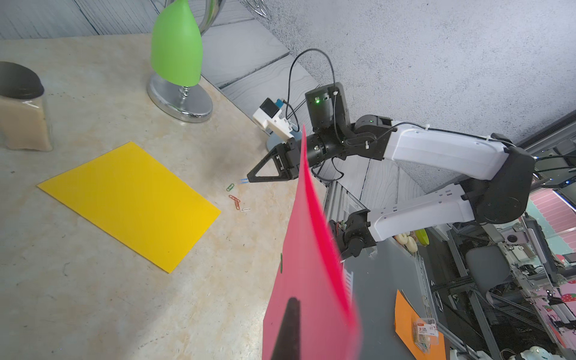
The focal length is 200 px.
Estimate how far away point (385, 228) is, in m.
0.452
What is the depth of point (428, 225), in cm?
41.6
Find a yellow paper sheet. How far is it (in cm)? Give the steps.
Position in the image: (123, 190)
Endpoints: (106, 232), (155, 159)
Size in the image = sqrt((155 - 106)**2 + (232 - 159)**2) = 88 px
Physical size ~ 14.6 cm
Distance = focal length * physical size / size in the image = 200 * 14.6 / 88 = 33.2 cm
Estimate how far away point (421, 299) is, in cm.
75.5
